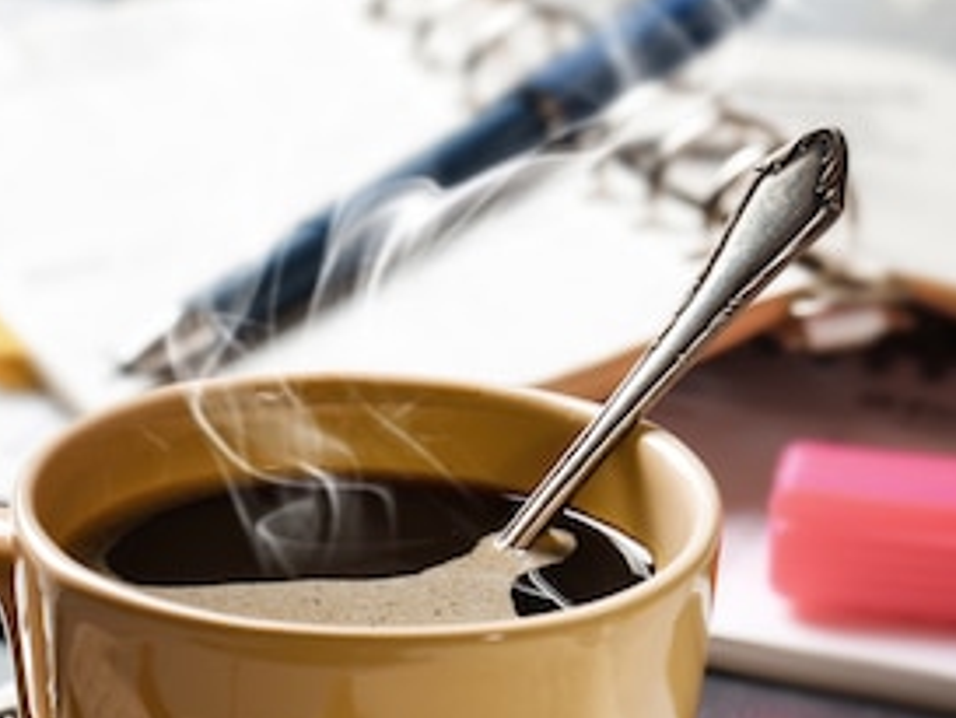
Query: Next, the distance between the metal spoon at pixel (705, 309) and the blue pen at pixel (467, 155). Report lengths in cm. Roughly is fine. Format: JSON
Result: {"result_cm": 28}
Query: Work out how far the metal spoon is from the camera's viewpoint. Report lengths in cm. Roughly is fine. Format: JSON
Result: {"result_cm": 59}
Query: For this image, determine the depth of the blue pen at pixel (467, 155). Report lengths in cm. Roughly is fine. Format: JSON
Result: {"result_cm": 87}
